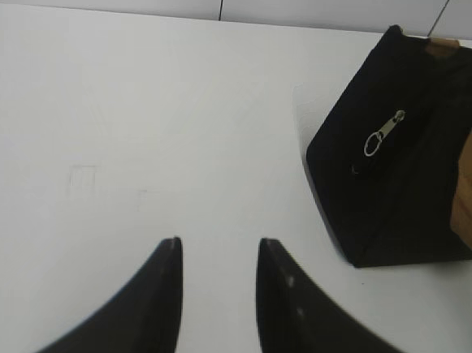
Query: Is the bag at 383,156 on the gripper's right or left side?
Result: Right.
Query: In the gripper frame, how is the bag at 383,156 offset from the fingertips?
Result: Right: 5.5in, down: 1.7in and forward: 8.7in.
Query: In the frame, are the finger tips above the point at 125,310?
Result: Yes.
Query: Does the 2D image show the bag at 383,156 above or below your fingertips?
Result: Above.
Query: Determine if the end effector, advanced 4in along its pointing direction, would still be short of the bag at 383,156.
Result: yes
